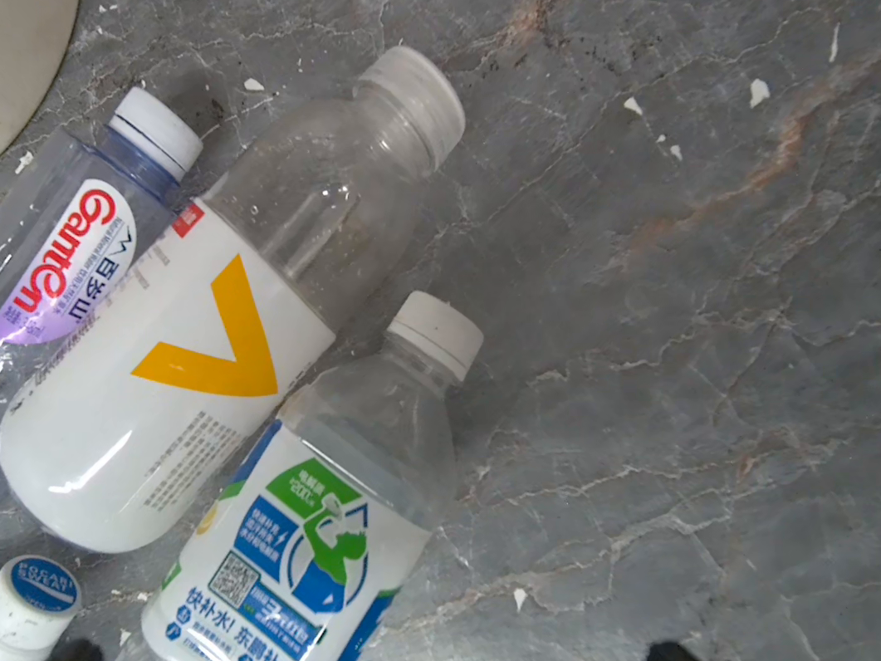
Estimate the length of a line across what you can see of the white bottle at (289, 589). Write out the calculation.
Physical span ≈ 5.9 cm
Opposite edges: (196, 531), (369, 638)
Span in the image = √((369 - 196)² + (638 - 531)²) = 203 px
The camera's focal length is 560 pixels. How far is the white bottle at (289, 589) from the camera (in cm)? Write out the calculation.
Distance = focal length × physical span / span in the image = 560 × 5.9 / 203 = 16.3 cm
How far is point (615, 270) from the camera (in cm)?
21.9
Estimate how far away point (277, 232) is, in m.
0.173
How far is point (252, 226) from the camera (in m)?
0.172
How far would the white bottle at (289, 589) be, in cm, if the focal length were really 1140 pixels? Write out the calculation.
Distance = focal length × physical span / span in the image = 1140 × 5.9 / 203 = 33.1 cm
